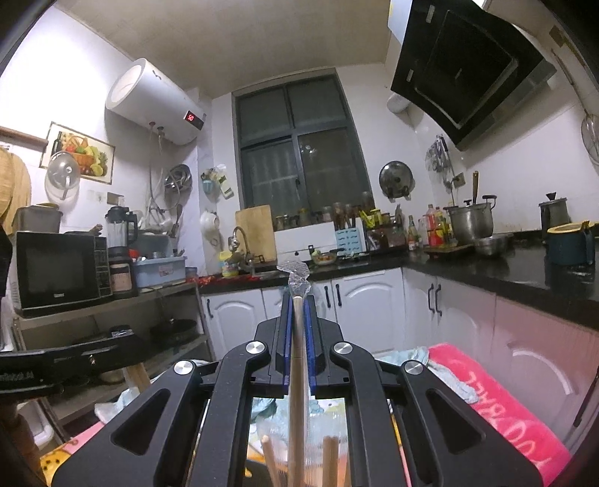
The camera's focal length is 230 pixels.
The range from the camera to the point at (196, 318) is 1.37 meters.
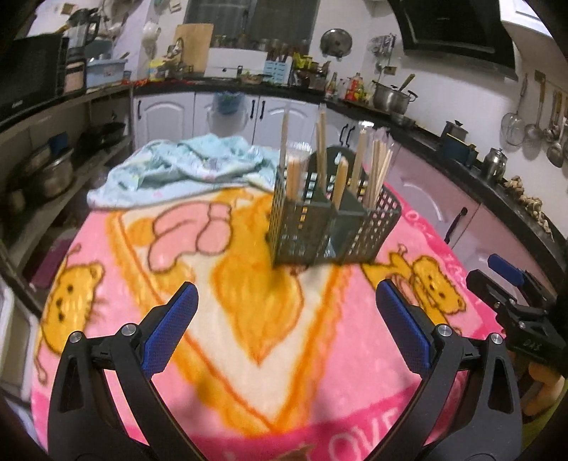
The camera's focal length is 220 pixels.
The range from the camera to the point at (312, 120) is 1.36 meters.
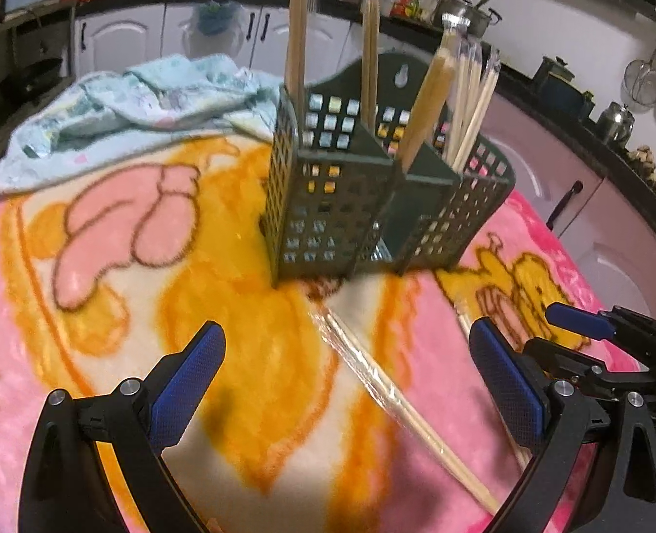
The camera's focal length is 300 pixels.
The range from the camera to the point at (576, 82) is 0.65 meters.
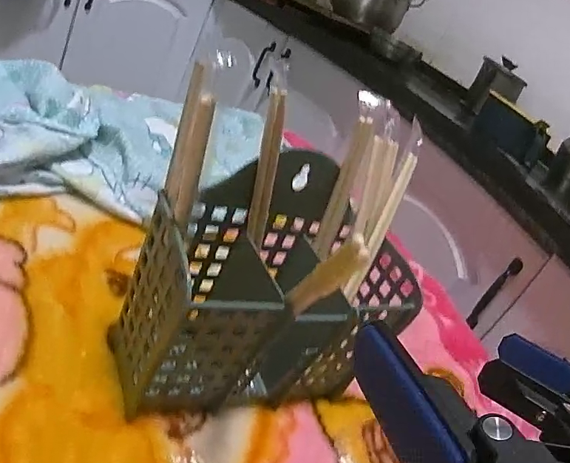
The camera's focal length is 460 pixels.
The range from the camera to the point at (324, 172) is 0.29 meters.
